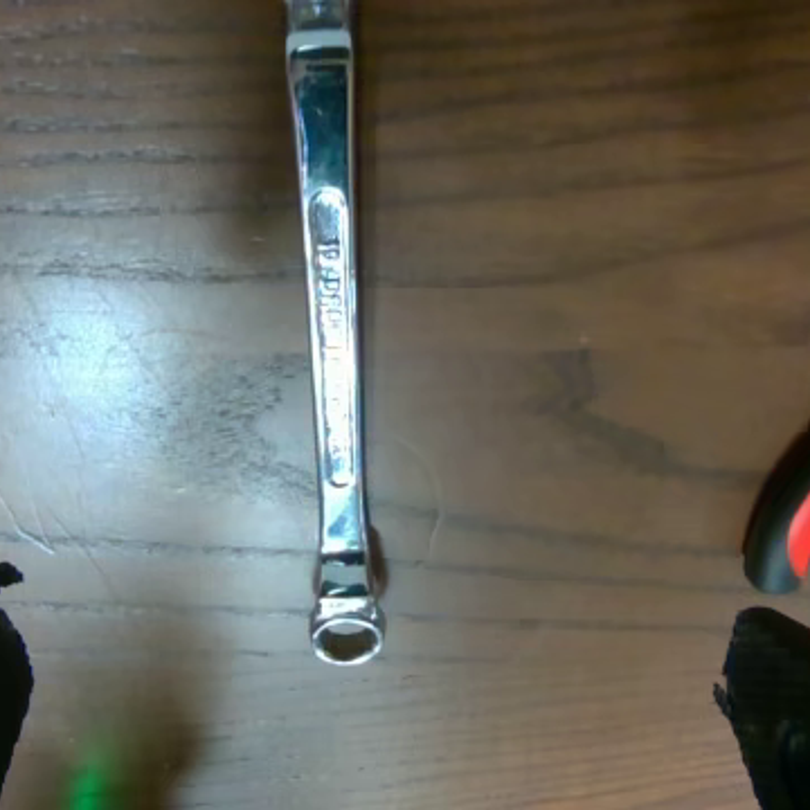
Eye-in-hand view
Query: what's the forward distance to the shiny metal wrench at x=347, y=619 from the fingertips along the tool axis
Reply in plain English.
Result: Along where the gripper points, the separation between its tips and the shiny metal wrench at x=347, y=619 is 6.6 centimetres.
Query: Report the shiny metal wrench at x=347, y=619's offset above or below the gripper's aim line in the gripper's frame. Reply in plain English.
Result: The up/down offset of the shiny metal wrench at x=347, y=619 from the tool axis, in the end effector's frame, is 5.0 centimetres down.
